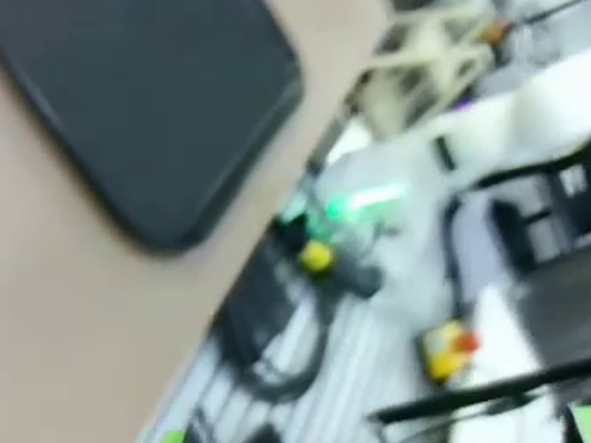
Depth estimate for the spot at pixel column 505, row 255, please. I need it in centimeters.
approximately 273.6 centimeters
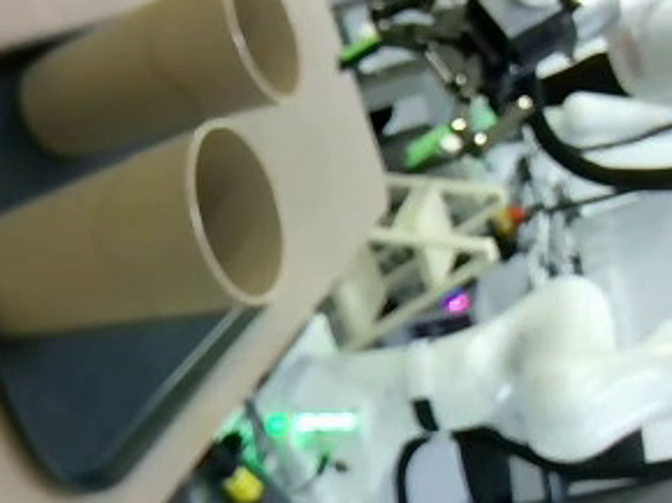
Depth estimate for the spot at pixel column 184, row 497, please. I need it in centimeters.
approximately 77.8 centimeters
